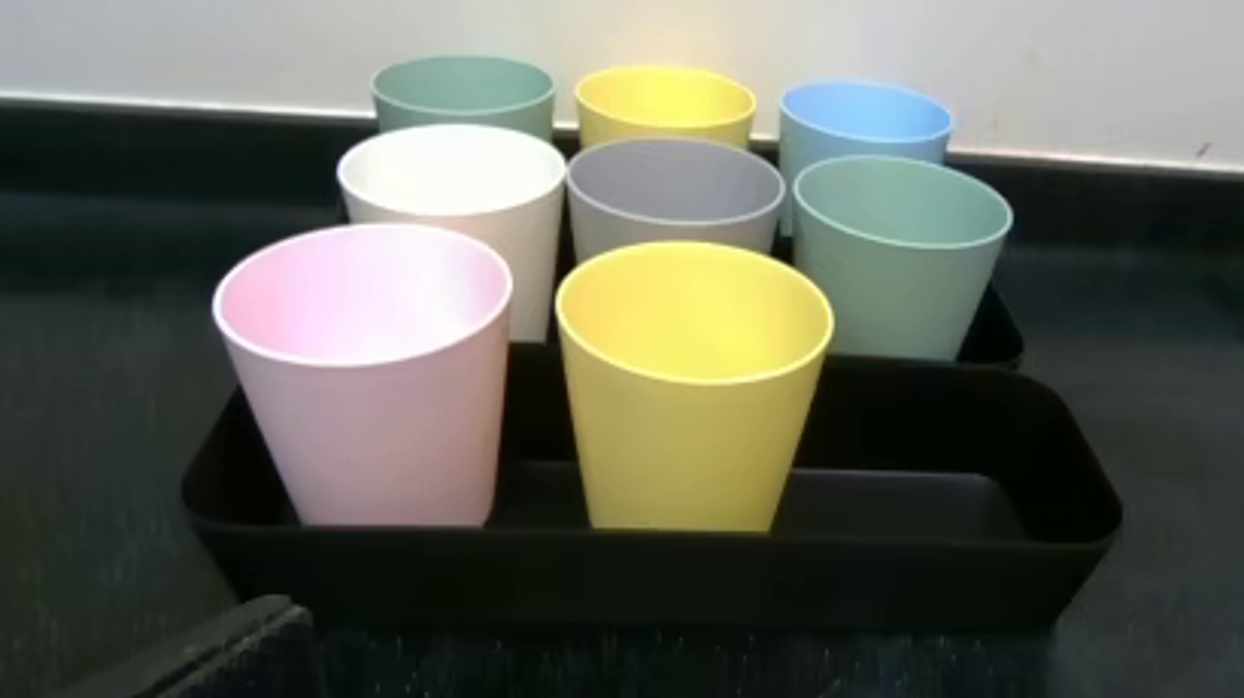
1. width check, the yellow cup at <699, 323> vs 40 mm: is it wider
Reply YES or NO.
YES.
2. What width must the gripper clear to close on the pink cup at <362, 311>? [mm]
64 mm.
3. From where this photo was taken, how far away is the yellow cup at <699, 323>? [mm]
300 mm.
4. How far away does the white cup at <462, 177> sit from the point where this was shot? [mm]
353 mm.
5. Where along the depth axis is the pink cup at <362, 311>, counting from the camera? [mm]
287 mm.
